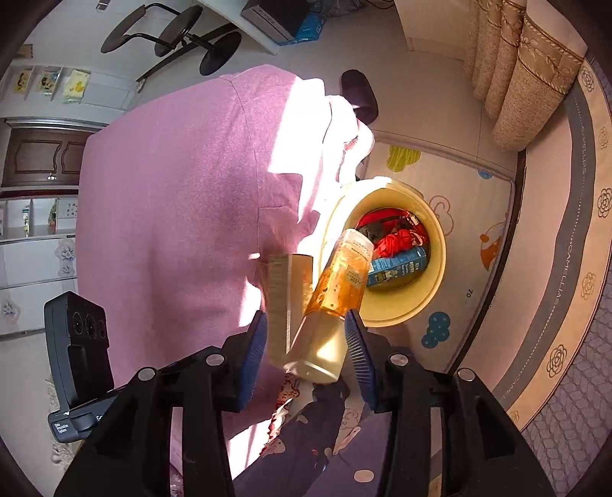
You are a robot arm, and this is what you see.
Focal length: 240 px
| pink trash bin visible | No. |
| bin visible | Yes. |
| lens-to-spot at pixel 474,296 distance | 54 centimetres. |
